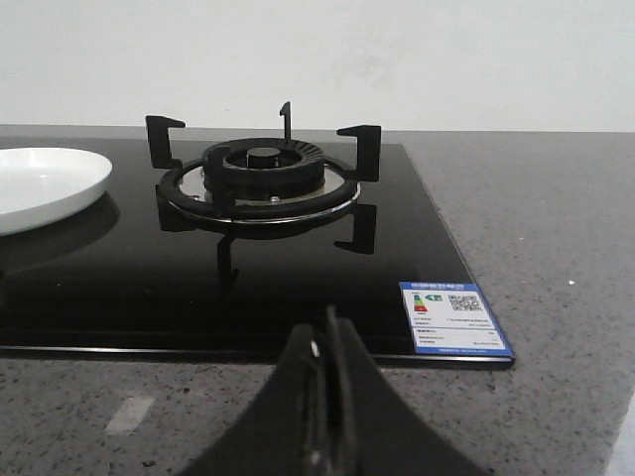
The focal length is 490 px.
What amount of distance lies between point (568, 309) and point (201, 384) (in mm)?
207

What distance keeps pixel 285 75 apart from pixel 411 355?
535 mm

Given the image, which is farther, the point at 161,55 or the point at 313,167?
the point at 161,55

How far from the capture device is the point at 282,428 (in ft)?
0.23

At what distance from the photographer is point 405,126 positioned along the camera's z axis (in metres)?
0.71

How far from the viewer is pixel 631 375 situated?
0.766ft

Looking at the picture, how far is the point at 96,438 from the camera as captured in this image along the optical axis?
0.20 m

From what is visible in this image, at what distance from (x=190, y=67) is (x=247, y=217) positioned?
398 mm

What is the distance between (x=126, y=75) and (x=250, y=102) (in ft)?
0.57

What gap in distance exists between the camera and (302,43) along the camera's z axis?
2.186ft

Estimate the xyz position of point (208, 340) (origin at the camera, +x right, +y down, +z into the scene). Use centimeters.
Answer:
(-5.3, 5.7, 24.5)

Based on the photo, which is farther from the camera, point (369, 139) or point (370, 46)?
point (370, 46)

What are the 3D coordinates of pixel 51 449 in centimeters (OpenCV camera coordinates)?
(-10.1, 8.6, 18.9)

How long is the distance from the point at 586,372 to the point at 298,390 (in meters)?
0.21

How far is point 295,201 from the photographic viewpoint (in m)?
0.38

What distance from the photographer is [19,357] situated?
0.24 metres

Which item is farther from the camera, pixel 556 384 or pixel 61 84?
pixel 61 84

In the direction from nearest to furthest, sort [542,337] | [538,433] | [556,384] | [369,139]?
[538,433] < [556,384] < [542,337] < [369,139]

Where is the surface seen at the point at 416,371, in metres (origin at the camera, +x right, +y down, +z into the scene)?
(0.048, 0.068, 0.231)

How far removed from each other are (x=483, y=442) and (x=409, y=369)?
0.154 ft

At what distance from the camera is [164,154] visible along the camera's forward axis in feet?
1.51

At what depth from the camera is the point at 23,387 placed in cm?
22.0

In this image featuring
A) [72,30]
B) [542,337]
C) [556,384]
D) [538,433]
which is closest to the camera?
[538,433]
